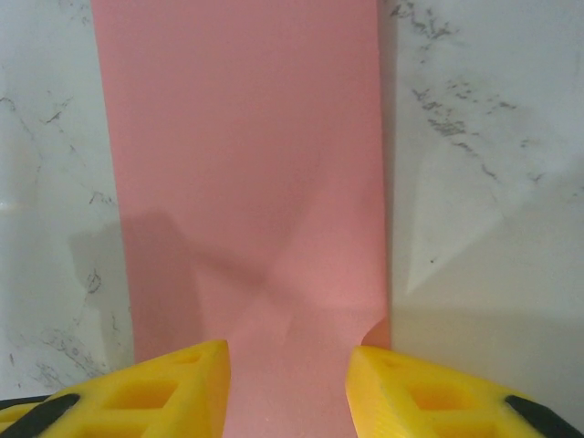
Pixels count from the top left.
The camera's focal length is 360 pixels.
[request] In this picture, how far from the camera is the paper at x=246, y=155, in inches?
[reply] approx. 3.9 in
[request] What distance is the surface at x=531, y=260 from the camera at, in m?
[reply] approx. 0.069 m
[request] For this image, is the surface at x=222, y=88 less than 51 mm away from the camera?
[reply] no
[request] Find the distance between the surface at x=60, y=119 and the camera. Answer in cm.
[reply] approx. 14.6 cm
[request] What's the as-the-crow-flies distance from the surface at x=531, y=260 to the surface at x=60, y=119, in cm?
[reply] approx. 16.8 cm
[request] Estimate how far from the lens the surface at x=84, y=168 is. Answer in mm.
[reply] approx. 142 mm
